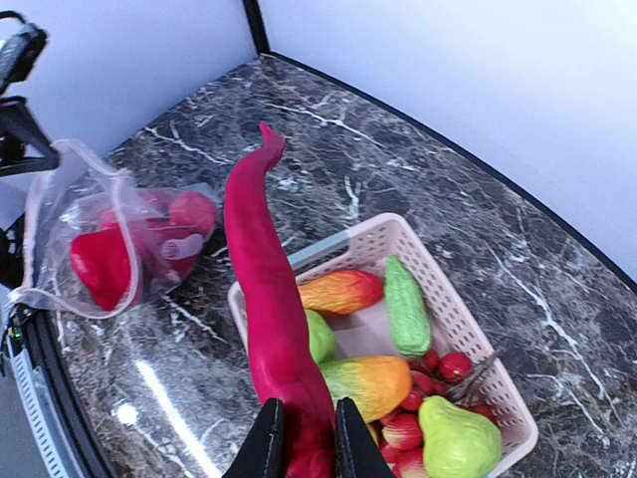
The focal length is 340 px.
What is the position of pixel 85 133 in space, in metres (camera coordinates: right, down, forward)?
(-0.497, -0.234, 0.619)

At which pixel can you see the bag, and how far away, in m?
(95, 244), 0.292 m

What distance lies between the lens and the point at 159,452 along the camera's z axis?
342mm

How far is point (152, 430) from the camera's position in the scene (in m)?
0.357

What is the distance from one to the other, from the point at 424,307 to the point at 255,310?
318 mm

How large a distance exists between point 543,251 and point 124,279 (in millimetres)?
528

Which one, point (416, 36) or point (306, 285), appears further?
point (416, 36)

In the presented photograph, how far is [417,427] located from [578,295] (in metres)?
0.307

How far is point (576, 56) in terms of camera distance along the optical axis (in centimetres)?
28.1

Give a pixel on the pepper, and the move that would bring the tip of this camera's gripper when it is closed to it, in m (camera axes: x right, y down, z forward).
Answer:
(264, 289), offset (-0.017, -0.034, 0.031)

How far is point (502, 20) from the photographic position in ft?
1.084

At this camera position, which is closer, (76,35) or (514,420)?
(514,420)

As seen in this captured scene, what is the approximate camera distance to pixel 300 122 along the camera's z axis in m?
0.602

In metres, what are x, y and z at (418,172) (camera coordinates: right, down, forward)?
(0.170, -0.104, 0.507)

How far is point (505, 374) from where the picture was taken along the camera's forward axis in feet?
0.882

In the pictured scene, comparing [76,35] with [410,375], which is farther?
[76,35]

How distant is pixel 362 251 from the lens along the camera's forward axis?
0.402 metres

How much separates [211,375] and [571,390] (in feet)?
1.497

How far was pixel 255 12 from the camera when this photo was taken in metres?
0.705
